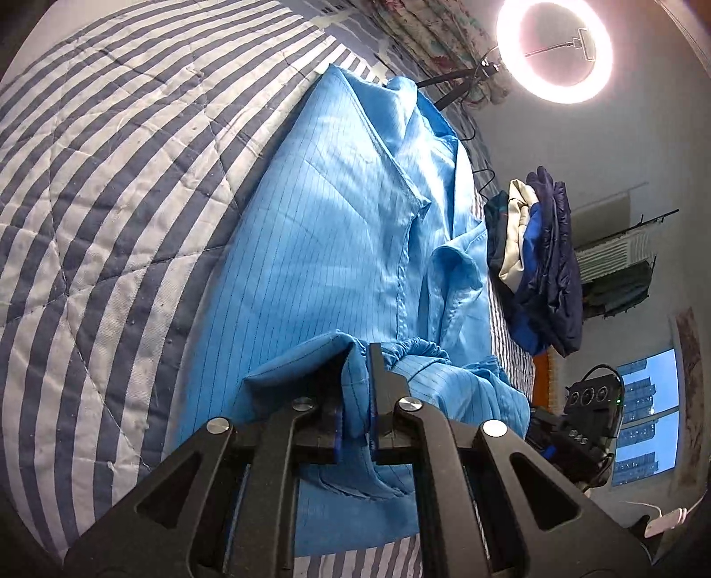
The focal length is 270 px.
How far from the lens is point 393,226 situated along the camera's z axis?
0.22m

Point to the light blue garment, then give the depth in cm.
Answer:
(329,231), 16.5 cm

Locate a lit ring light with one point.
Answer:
[553, 46]

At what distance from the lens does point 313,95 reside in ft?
0.67

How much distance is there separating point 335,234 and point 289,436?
125 millimetres

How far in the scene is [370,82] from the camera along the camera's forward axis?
0.797ft

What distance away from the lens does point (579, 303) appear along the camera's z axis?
42.8 cm

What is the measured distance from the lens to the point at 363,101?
0.803ft

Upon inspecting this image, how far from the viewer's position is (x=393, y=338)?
18.7cm

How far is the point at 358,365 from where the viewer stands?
99 millimetres

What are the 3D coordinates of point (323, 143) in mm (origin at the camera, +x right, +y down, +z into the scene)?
(-24, -99, 179)

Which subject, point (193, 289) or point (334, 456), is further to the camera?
point (193, 289)

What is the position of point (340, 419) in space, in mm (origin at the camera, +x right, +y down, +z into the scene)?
(-6, 45, 80)

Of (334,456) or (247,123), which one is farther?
(247,123)

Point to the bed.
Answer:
(102, 213)

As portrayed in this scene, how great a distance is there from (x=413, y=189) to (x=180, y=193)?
0.19 metres

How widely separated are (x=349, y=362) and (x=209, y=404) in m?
0.06

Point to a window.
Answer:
(649, 418)

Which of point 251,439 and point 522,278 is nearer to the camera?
point 251,439

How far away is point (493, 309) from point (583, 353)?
2986mm

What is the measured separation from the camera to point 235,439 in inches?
2.60
